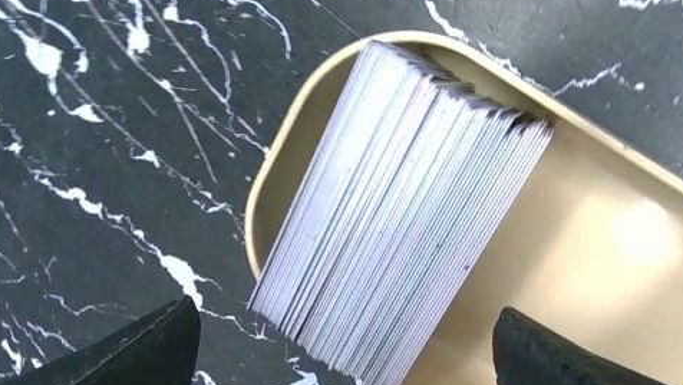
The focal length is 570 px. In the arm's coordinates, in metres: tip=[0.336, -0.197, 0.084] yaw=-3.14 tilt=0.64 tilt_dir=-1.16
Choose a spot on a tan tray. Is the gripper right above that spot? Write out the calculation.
Tan tray: pixel (610, 250)
Where the gripper would land: (353, 305)
Error right in the image ~ 0.074 m
Error up in the image ~ 0.007 m
Image right, in the arm's axes = (cos(yaw), sin(yaw)) = (cos(-3.14), sin(-3.14)) = (-1.000, -0.002)
Image up, in the arm's axes = (-sin(yaw), cos(yaw)) = (0.002, -1.000)
Move = error right * image right + error up * image up = 0.074 * (-1.000, -0.002) + 0.007 * (0.002, -1.000) = (-0.074, -0.007) m
Goal = tip + move = (0.336, -0.197) + (-0.074, -0.007) = (0.262, -0.204) m
Length of the move = sqrt((-0.074)**2 + (-0.007)**2) = 0.074 m
Lined up (within 0.02 m)? 0.074 >= 0.02, so no
